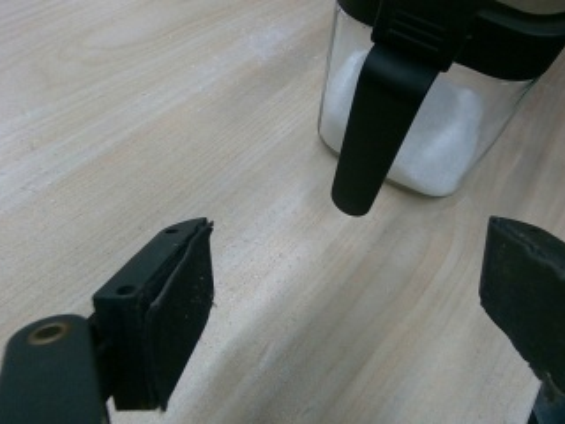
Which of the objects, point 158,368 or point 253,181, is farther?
point 253,181

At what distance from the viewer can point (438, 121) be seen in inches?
5.35

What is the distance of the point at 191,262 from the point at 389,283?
0.086 meters

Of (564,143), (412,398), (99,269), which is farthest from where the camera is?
(564,143)

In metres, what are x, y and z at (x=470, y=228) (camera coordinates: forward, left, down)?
(0.158, -0.081, 0.007)

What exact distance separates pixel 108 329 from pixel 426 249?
0.402ft

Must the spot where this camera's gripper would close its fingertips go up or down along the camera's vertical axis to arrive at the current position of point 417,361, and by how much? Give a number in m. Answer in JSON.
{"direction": "down", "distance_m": 0.044}

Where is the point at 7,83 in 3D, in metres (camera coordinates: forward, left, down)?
(0.192, 0.128, -0.060)

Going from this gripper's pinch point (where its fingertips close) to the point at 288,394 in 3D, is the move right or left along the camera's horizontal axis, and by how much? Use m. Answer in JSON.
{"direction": "left", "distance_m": 0.018}

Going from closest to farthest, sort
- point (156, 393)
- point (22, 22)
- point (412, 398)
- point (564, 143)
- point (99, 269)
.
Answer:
point (156, 393) < point (412, 398) < point (99, 269) < point (564, 143) < point (22, 22)

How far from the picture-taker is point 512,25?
0.342 feet

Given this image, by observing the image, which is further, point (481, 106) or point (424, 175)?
point (424, 175)

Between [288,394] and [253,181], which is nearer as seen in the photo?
[288,394]

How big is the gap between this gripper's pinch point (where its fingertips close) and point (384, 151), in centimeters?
2.9

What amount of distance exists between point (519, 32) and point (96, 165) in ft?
0.534

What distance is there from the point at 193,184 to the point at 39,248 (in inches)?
2.32

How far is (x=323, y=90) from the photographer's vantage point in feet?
0.529

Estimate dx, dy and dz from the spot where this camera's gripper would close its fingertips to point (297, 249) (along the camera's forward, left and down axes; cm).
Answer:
(3.8, 1.4, 0.7)

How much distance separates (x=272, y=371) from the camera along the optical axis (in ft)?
0.409

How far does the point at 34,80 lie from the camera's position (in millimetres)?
194

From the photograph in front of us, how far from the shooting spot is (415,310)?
13.7cm

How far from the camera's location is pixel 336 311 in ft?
0.448

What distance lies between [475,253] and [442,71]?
8.5 cm

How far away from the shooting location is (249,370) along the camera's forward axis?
125 mm

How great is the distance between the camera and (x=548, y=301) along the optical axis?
0.228 feet

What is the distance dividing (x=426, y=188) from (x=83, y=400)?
0.478ft

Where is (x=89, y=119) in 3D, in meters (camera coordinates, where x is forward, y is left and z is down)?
(0.182, 0.087, -0.042)
